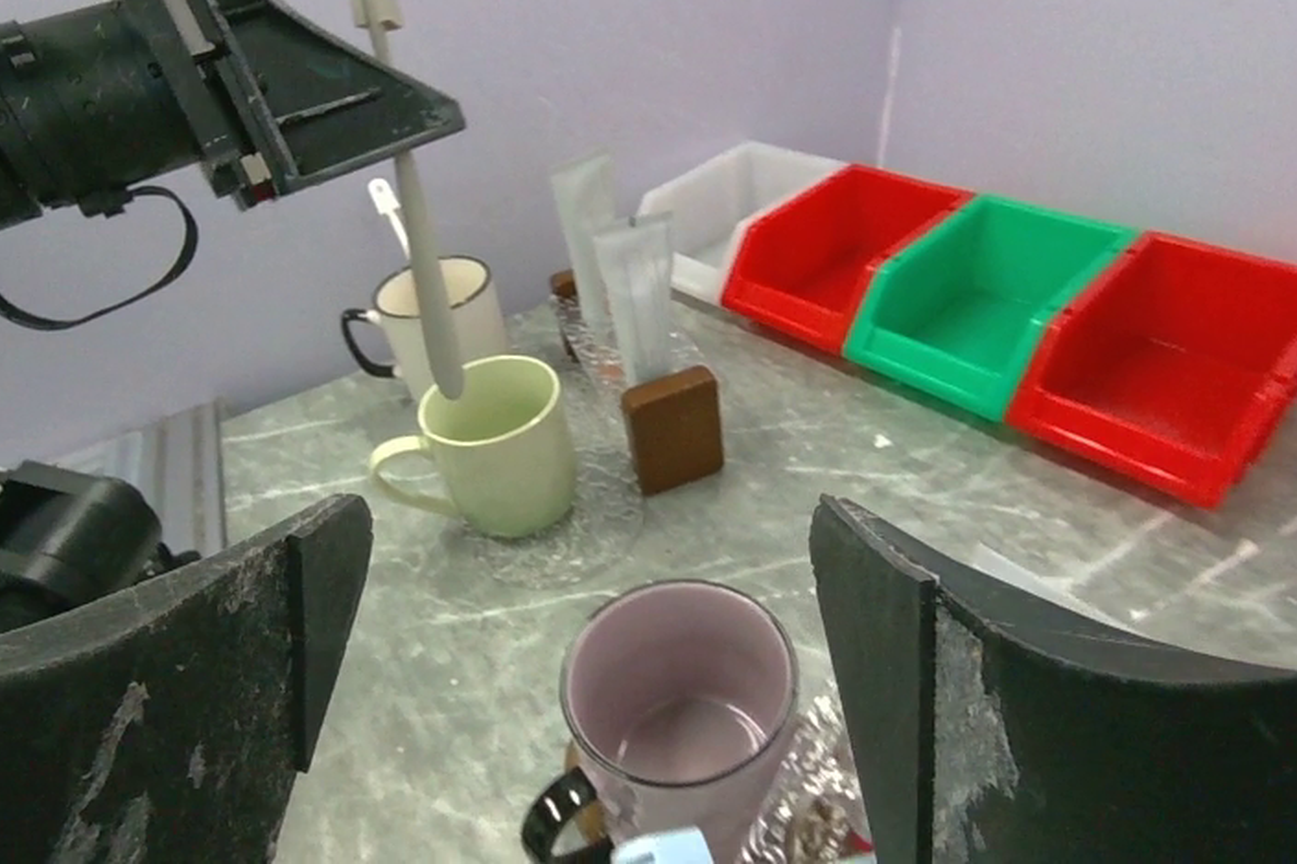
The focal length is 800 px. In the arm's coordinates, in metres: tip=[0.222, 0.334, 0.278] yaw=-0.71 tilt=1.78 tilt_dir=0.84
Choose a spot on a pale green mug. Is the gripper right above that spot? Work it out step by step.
Pale green mug: at (525, 468)
Going straight down, the gripper lands: below the picture
Error right in the picture ~ -0.078 m
Error up in the picture ~ 0.250 m
Picture right, in the arm's axes = (cos(yaw), sin(yaw)) = (cos(-0.71), sin(-0.71)) = (0.758, -0.652)
Picture up, in the arm's axes = (-sin(yaw), cos(yaw)) = (0.652, 0.758)
Move = error right * picture right + error up * picture up = -0.078 * (0.758, -0.652) + 0.250 * (0.652, 0.758) = (0.104, 0.240) m
Target = tip + move = (0.222, 0.334) + (0.104, 0.240) = (0.326, 0.574) m
Distance to move = sqrt(0.104**2 + 0.240**2) = 0.262 m
Lined up (within 0.02 m)? 0.262 >= 0.02, so no
